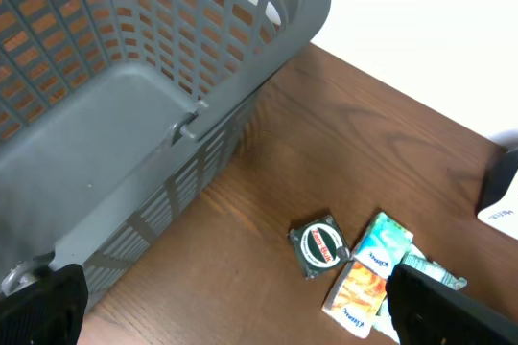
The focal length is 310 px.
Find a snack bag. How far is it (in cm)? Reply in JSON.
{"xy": [357, 295], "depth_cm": 37.5}
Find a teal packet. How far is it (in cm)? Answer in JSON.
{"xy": [380, 250], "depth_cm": 39.7}
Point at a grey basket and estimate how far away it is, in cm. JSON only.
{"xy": [129, 77], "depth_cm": 46.8}
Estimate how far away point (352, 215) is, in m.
0.444
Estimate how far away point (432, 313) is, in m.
0.070
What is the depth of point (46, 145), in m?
0.416
